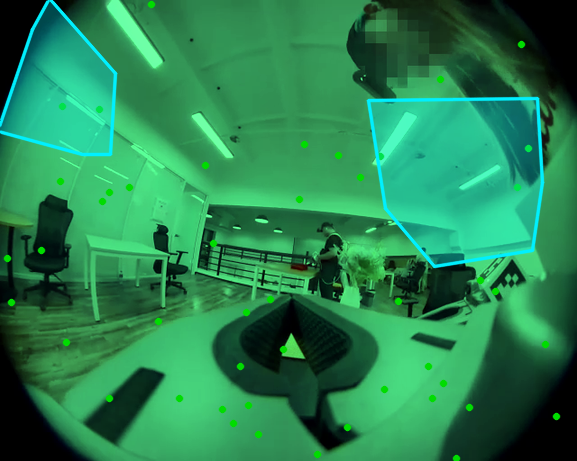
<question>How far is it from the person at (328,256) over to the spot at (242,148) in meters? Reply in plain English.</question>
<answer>approx 3.3 metres</answer>
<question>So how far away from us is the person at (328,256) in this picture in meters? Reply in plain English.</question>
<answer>The depth is 1.9 metres.</answer>
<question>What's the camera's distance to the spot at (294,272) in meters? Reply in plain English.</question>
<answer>Depth: 2.0 metres.</answer>
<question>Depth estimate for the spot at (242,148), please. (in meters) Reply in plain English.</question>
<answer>3.1 metres or so.</answer>
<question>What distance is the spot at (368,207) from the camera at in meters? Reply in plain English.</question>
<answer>The camera is 3.1 metres from the spot at (368,207).</answer>
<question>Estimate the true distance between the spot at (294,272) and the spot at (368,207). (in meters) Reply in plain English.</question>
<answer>I get 2.5 metres.</answer>
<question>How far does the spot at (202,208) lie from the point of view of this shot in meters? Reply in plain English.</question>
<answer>Roughly 3.4 metres.</answer>
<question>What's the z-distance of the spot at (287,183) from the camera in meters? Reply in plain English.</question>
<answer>About 3.4 metres.</answer>
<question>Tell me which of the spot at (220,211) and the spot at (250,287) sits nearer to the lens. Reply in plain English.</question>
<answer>The spot at (250,287), I think.</answer>
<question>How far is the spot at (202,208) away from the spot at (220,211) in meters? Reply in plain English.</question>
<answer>Roughly 1.5 metres.</answer>
